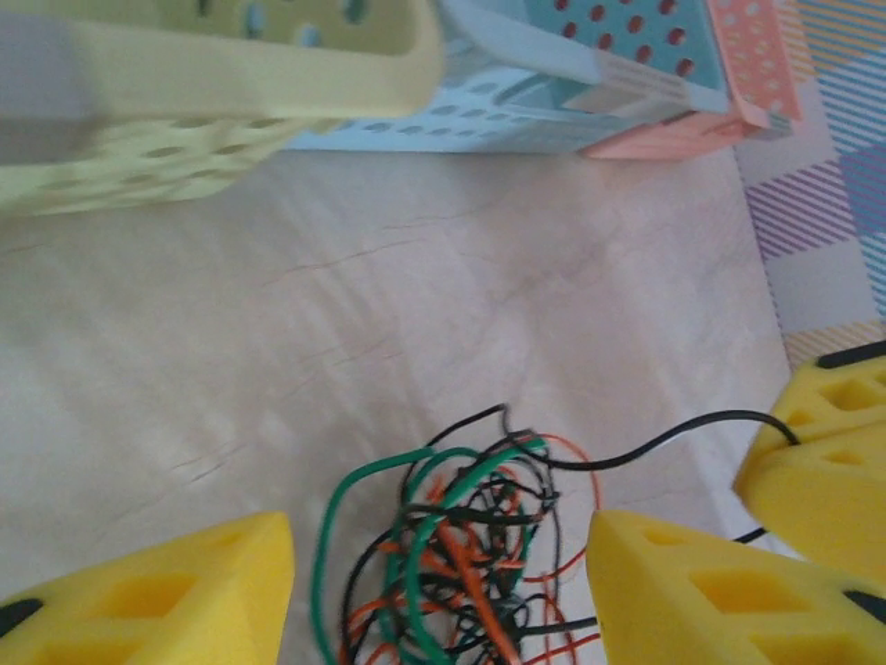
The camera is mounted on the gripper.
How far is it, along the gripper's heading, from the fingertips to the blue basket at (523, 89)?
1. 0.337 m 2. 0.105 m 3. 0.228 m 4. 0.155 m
2.
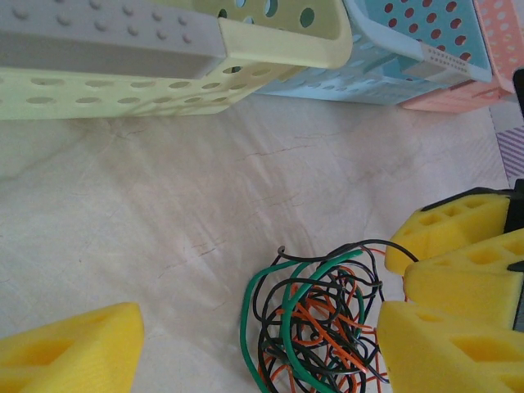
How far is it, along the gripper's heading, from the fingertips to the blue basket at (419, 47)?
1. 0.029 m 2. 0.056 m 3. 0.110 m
3.
